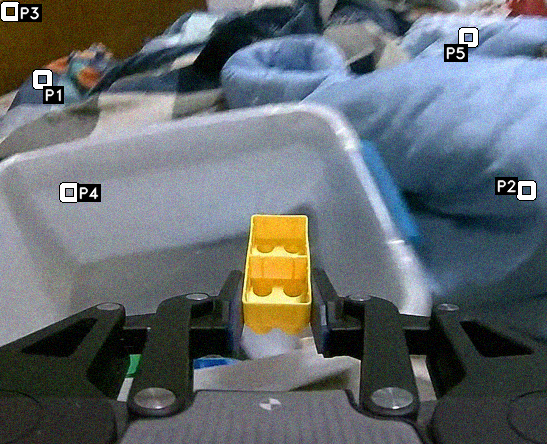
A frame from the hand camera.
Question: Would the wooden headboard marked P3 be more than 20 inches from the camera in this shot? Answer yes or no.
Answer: Yes.

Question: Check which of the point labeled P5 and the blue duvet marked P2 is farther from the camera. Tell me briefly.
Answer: I think the point labeled P5.

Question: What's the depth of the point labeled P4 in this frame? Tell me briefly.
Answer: 11.5 inches.

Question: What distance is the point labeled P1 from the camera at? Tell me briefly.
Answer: Looks like 30.8 inches.

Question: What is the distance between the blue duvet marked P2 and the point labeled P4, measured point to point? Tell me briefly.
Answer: I get 13.0 inches.

